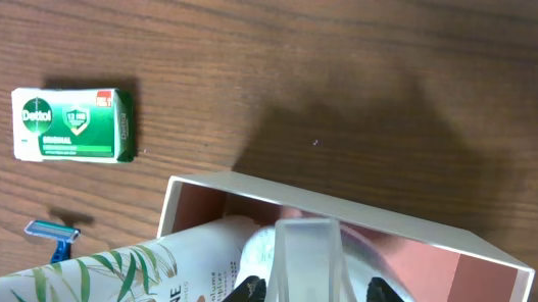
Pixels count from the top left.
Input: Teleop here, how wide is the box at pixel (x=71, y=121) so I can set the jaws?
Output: 5.3 cm
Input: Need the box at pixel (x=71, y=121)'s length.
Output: 8.8 cm
